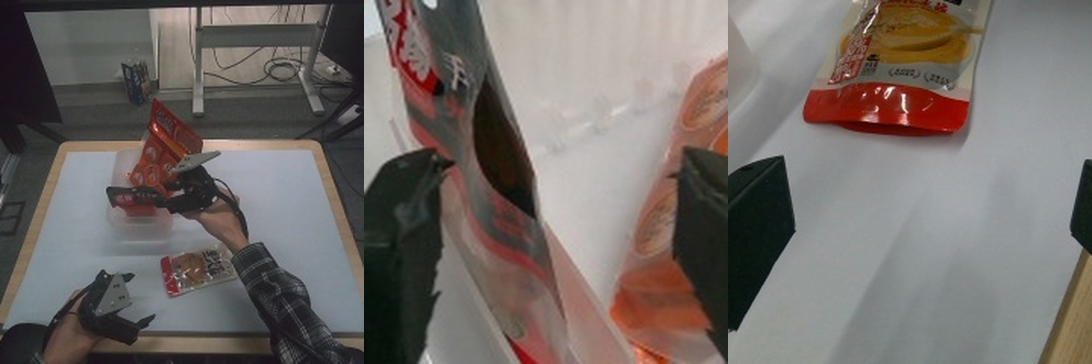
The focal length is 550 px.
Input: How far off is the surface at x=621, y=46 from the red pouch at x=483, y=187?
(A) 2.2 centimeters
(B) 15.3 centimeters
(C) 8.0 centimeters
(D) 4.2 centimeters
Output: B
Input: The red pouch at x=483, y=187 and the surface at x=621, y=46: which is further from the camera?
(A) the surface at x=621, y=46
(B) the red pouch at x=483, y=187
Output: A
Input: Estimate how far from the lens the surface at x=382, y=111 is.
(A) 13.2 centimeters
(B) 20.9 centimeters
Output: B
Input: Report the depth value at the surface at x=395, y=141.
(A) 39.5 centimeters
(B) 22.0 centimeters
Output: B
